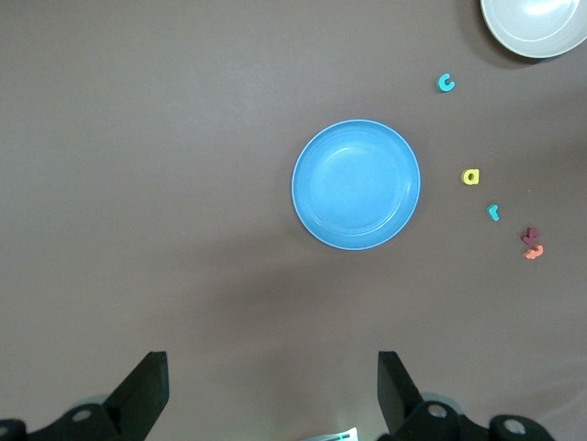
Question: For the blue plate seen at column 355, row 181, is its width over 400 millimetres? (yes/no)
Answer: No.

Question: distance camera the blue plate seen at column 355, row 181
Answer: 0.555 metres, roughly.

